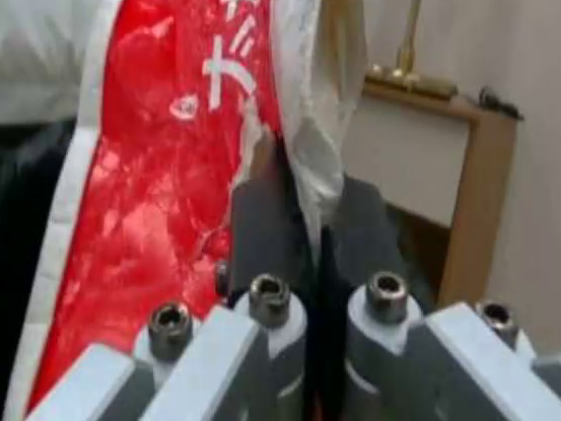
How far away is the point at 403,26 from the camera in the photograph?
1291mm

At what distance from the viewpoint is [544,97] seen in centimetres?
111.2

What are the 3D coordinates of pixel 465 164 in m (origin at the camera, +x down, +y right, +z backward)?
(-0.061, 0.325, -0.890)

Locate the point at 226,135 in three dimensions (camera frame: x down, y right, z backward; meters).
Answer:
(-0.017, -0.016, -0.146)

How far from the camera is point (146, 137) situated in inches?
6.08

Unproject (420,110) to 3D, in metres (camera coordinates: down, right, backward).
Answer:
(-0.140, 0.257, -0.921)

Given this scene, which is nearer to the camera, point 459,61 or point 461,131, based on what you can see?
point 461,131

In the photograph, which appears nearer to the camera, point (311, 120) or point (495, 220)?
point (311, 120)

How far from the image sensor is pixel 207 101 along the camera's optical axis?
151 millimetres

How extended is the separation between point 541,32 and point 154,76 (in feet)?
3.825

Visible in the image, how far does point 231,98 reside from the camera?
148mm

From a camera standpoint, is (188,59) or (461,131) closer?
(188,59)

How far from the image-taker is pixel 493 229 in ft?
3.688

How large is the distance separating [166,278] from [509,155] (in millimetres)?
1117

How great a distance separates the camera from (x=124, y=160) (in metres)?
0.154

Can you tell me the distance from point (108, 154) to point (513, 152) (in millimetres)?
1148

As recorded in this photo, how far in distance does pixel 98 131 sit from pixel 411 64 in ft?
3.286

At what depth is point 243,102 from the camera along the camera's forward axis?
146 mm

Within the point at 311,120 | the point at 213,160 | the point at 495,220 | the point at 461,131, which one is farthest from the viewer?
the point at 495,220

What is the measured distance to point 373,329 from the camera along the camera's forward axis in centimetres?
9.3

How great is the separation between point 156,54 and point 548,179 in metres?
1.141

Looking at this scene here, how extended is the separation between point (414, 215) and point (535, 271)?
0.385m

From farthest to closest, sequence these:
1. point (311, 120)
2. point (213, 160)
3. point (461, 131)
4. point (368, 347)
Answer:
1. point (461, 131)
2. point (213, 160)
3. point (311, 120)
4. point (368, 347)
